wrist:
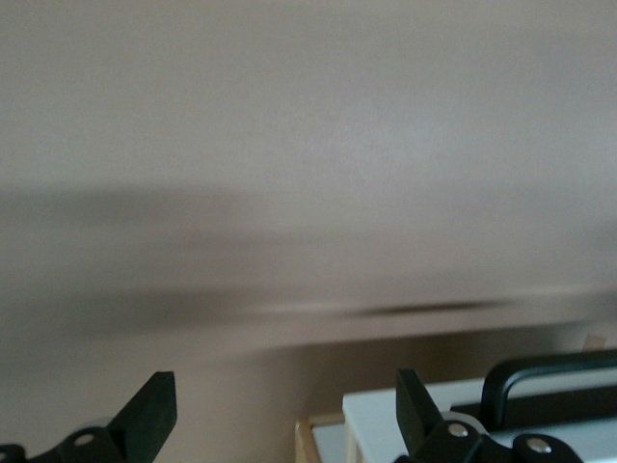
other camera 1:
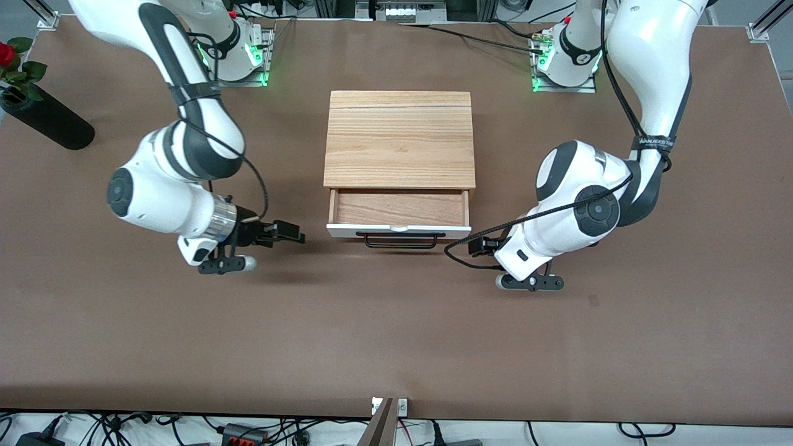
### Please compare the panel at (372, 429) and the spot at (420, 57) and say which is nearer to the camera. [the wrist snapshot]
The panel at (372, 429) is closer to the camera.

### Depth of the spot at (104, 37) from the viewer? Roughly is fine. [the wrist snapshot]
28 cm.

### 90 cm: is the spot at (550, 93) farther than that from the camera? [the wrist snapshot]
No

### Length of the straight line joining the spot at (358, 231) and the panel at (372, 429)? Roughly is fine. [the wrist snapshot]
About 17 cm, straight-line.

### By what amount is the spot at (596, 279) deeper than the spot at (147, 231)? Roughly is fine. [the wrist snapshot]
Estimated 11 cm.

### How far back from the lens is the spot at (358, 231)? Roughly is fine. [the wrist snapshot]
The camera is 34 cm from the spot at (358, 231).

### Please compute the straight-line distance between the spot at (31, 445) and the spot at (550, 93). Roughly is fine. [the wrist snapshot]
Roughly 57 cm.

